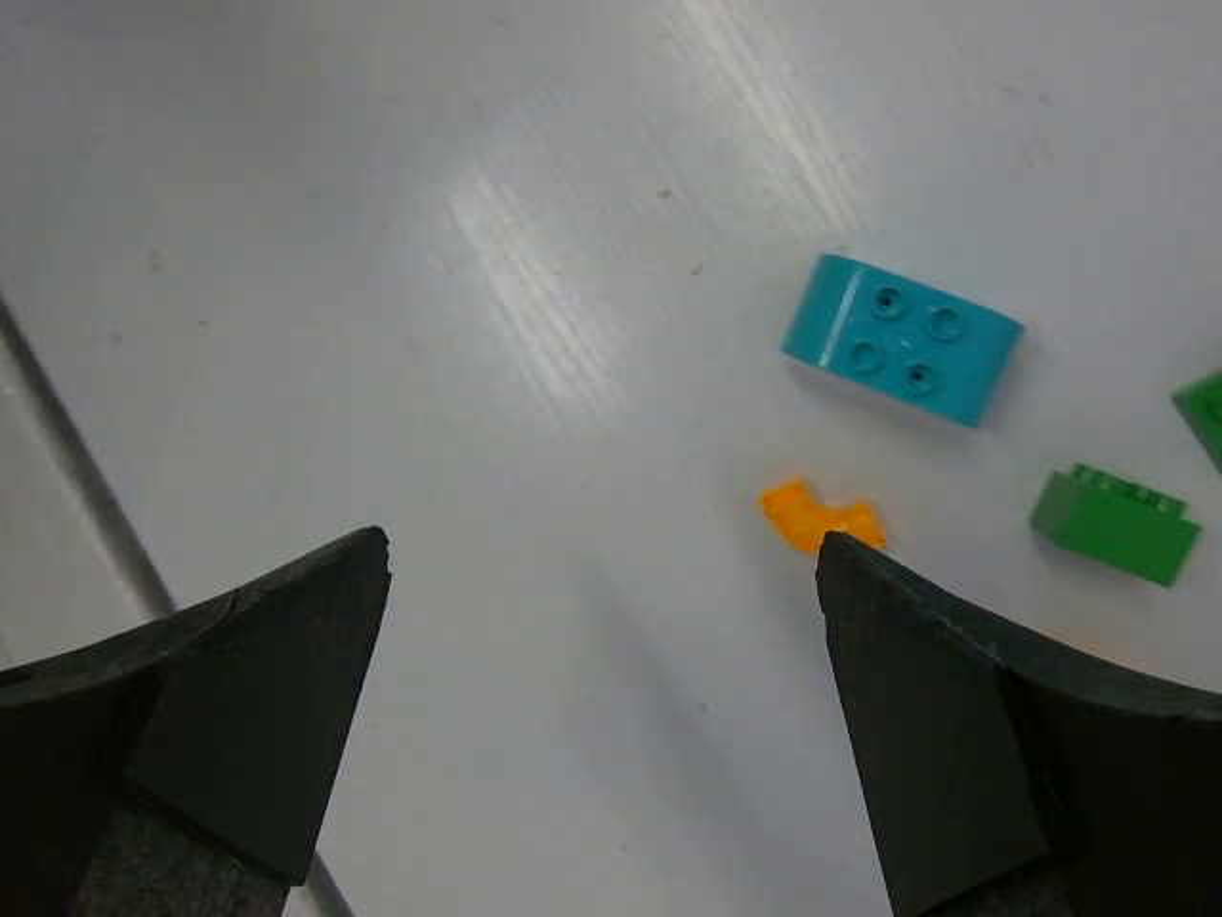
Work out how long the cyan lego at pixel (871, 325) is.
(A) 6 centimetres
(B) 8 centimetres
-> A
Find the true width of the cyan lego at pixel (871, 325).
(A) 6 centimetres
(B) 3 centimetres
(C) 12 centimetres
-> B
